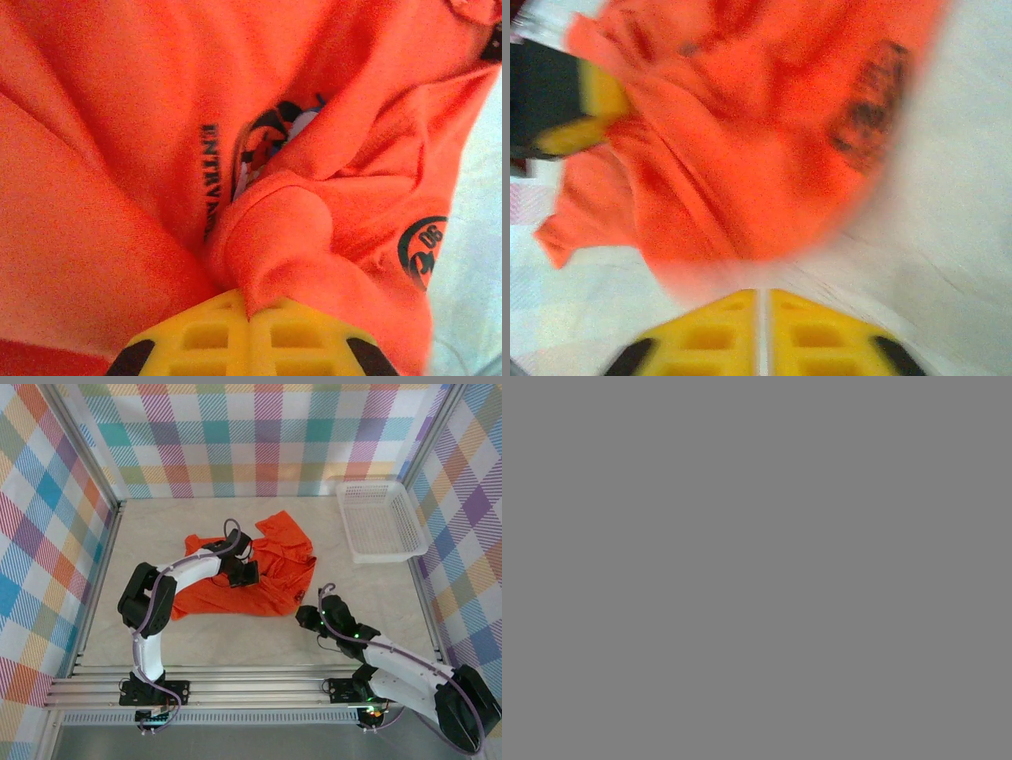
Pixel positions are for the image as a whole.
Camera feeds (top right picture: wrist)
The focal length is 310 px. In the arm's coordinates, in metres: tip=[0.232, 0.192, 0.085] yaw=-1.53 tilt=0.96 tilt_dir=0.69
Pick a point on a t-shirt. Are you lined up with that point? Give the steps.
T-shirt: at (745, 157)
Where the gripper would land if it went straight down: (855, 291)
Error right in the picture ≈ -0.049 m
Error up in the picture ≈ 0.071 m
Picture right, in the arm's axes = (cos(yaw), sin(yaw)) = (cos(-1.53), sin(-1.53)) = (0.041, -0.999)
Picture up, in the arm's axes = (-sin(yaw), cos(yaw)) = (0.999, 0.041)
Move = error right × picture right + error up × picture up = -0.049 × (0.041, -0.999) + 0.071 × (0.999, 0.041) = (0.069, 0.052) m
New position = tip + move = (0.232, 0.192) + (0.069, 0.052) = (0.301, 0.244) m
Length of the move = √(0.069² + 0.052²) = 0.086 m
Lined up (within 0.02 m)? 0.086 ≥ 0.02, so no
